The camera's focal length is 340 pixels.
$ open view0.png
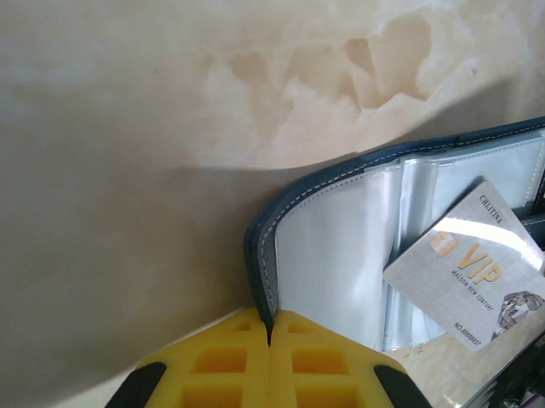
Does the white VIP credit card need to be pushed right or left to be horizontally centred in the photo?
Left
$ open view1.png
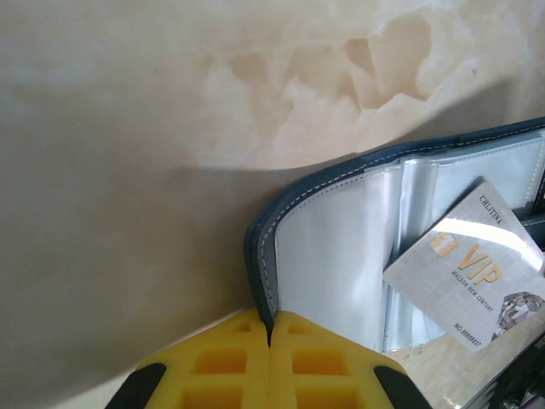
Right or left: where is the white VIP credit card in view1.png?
Right
